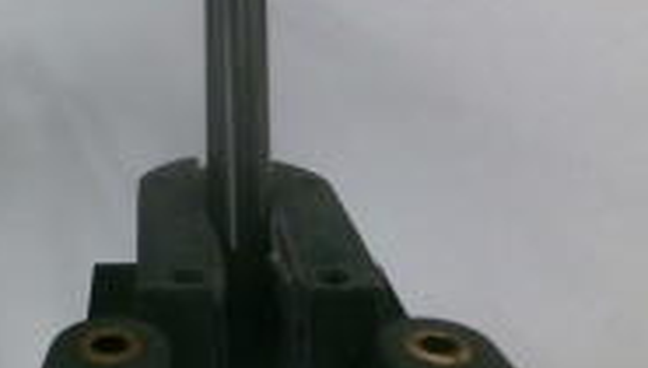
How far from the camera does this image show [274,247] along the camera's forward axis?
0.089m

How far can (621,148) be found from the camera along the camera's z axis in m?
0.291

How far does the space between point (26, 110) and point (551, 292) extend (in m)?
0.224

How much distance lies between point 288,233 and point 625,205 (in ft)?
0.680

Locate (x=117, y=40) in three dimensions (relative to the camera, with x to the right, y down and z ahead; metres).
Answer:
(-0.103, -0.072, 0.368)

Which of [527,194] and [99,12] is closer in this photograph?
[527,194]

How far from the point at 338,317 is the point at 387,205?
0.649ft

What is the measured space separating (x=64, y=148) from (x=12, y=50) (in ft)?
0.320

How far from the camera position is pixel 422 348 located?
7.2cm

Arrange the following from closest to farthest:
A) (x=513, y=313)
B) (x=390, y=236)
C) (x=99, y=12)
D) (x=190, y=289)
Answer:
(x=190, y=289), (x=513, y=313), (x=390, y=236), (x=99, y=12)

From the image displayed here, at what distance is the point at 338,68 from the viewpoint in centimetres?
33.8

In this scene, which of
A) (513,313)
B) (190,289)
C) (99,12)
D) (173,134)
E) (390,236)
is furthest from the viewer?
(99,12)

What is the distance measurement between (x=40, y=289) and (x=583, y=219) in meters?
0.179

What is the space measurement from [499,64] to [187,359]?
0.281 metres

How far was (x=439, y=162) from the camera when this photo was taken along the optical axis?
0.948 ft

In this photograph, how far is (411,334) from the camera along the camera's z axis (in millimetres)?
73

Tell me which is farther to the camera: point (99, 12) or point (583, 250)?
point (99, 12)

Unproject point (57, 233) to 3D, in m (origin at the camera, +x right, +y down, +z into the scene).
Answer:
(-0.096, 0.018, 0.265)

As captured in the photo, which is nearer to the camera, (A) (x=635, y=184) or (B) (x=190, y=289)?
(B) (x=190, y=289)

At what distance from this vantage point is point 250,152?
92 millimetres

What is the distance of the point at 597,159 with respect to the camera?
0.943 ft

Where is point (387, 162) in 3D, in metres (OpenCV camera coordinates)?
(0.021, -0.008, 0.290)

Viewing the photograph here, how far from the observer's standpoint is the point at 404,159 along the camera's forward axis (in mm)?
291
